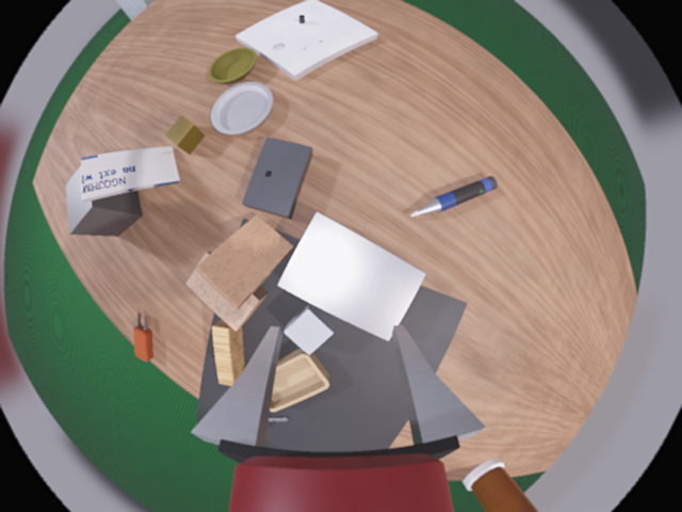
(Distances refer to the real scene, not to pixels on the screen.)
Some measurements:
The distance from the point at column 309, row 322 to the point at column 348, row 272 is 6 cm.
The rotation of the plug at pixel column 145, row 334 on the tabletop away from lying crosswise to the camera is 77°.
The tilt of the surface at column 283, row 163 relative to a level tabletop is 0°.
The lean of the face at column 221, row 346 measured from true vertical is 90°.
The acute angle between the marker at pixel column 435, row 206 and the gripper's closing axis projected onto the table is 23°.
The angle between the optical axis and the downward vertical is 5°.
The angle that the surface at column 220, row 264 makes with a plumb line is 53°.
